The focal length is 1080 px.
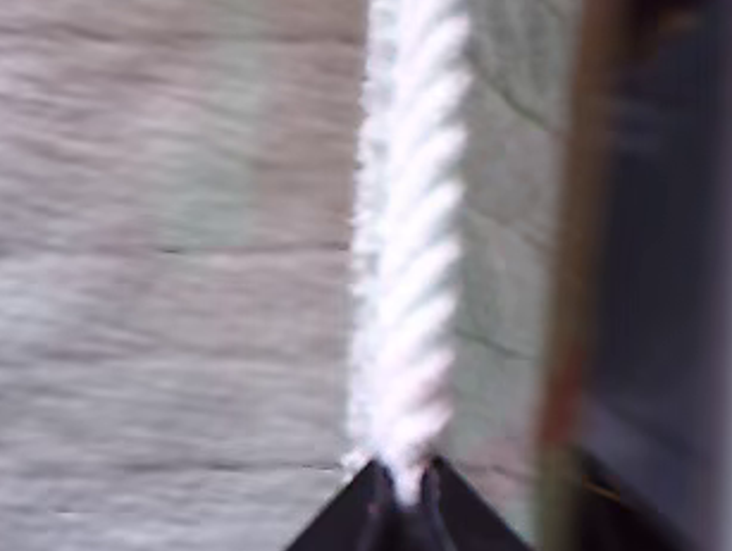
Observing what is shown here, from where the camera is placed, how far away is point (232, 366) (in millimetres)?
205

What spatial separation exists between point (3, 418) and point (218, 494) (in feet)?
0.14

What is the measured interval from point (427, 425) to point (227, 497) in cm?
9.0

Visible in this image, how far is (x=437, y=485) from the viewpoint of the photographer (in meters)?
0.12

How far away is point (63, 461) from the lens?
20.4cm

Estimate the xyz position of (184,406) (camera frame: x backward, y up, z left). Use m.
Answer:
(-0.204, -0.025, 0.034)

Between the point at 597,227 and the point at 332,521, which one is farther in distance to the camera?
the point at 597,227

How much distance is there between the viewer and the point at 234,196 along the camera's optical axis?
0.20 meters

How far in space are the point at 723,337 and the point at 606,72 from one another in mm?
60

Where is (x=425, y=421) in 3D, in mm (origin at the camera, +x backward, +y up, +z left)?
(-127, -17, -7)

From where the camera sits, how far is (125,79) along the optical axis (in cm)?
20.4

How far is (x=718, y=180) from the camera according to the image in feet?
0.73

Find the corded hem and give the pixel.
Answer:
(416, 106)

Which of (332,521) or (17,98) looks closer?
(332,521)

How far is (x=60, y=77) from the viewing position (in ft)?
0.67

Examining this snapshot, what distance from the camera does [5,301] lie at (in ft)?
0.66

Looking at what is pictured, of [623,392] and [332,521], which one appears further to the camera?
[623,392]

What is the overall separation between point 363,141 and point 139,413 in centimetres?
6.7
